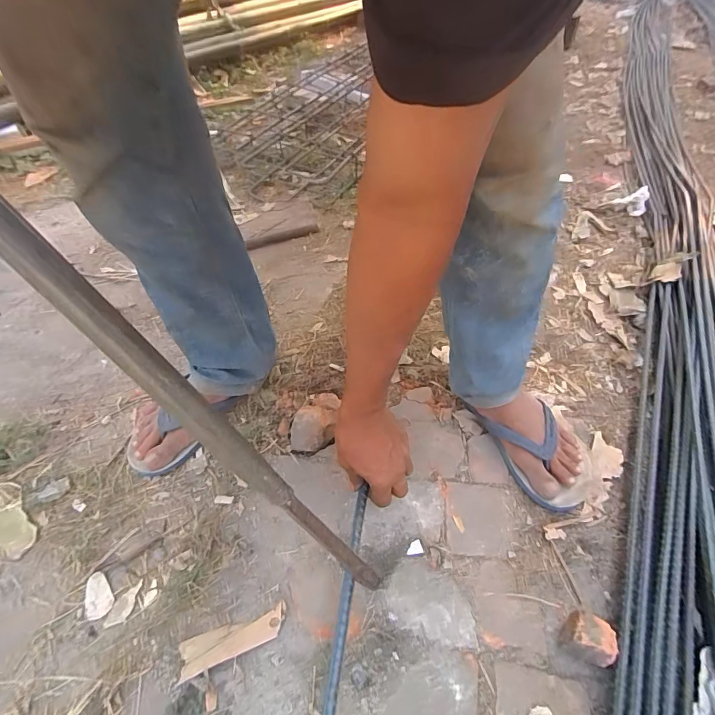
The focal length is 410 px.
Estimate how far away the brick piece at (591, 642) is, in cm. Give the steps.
Edges: (561, 624), (618, 653)
Physical span ≈ 7.0 cm
Span in pixels = sqrt((618 - 561)^2 + (653 - 624)^2) = 64 px
Depth = focal length * physical span / span in pixels = 410 * 7.0 / 64 = 44.8 cm
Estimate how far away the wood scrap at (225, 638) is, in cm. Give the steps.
Edges: (182, 663), (284, 613)
Physical span ≈ 12.6 cm
Span in pixels = sqrt((284 - 182)^2 + (663 - 613)^2) = 114 px
Depth = focal length * physical span / span in pixels = 410 * 12.6 / 114 = 45.3 cm
